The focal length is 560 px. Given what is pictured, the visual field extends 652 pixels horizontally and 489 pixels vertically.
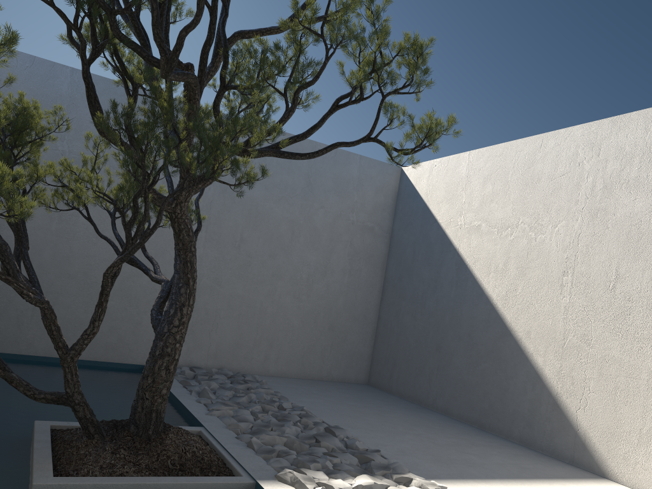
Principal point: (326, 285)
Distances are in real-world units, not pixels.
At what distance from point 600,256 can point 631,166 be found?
71 centimetres

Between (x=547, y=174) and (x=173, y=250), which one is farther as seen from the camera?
(x=173, y=250)

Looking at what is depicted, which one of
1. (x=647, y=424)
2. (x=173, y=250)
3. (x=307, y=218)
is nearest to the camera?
(x=647, y=424)

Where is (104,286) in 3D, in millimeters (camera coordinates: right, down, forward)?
(-1034, 7, 2632)

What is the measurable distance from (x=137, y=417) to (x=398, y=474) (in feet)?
4.91

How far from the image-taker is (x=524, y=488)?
3474 millimetres

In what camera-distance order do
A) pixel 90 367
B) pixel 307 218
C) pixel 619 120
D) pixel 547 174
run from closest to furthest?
pixel 619 120, pixel 547 174, pixel 90 367, pixel 307 218

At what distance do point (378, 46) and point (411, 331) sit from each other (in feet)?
14.0

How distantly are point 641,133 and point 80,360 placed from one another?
17.3 feet

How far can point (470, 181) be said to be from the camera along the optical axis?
19.3ft

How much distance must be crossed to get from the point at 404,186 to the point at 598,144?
2.70m

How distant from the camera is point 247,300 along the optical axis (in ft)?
20.5

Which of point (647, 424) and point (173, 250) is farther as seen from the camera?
point (173, 250)

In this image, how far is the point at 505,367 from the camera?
16.6 ft

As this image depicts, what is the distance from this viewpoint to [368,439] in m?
4.11

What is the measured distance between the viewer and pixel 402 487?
303 centimetres

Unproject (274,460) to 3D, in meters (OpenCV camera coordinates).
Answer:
(-0.29, 0.98, 3.16)

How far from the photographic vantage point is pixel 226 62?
99.9 inches

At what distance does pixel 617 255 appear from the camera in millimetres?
4258

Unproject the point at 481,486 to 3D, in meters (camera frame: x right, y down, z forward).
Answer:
(0.92, 1.20, 3.35)

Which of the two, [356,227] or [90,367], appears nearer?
[90,367]

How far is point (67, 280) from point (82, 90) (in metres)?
1.82

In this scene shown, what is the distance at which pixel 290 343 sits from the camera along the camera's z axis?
256 inches
